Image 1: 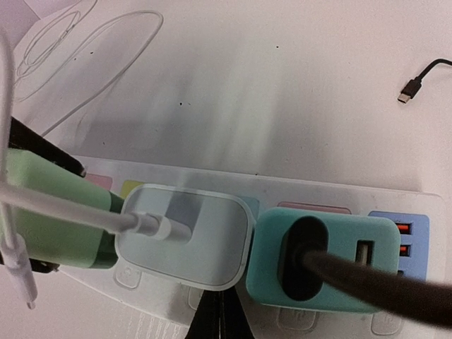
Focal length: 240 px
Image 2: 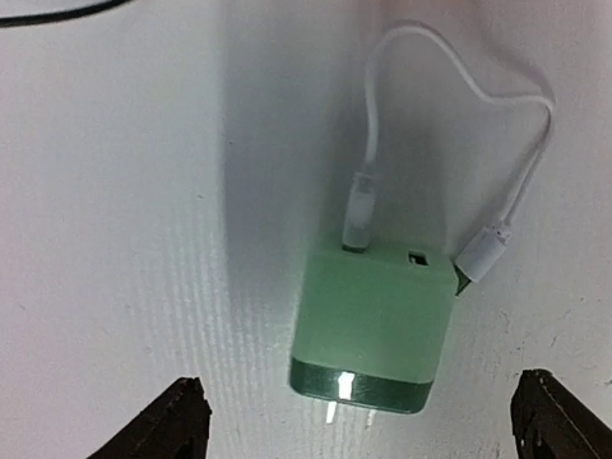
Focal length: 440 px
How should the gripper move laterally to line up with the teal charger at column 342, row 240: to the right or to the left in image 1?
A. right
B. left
A
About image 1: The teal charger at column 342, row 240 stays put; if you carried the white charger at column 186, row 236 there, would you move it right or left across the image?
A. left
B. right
B
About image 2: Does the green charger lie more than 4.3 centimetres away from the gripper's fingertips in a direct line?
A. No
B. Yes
A
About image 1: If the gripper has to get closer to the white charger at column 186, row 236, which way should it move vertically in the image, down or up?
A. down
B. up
B
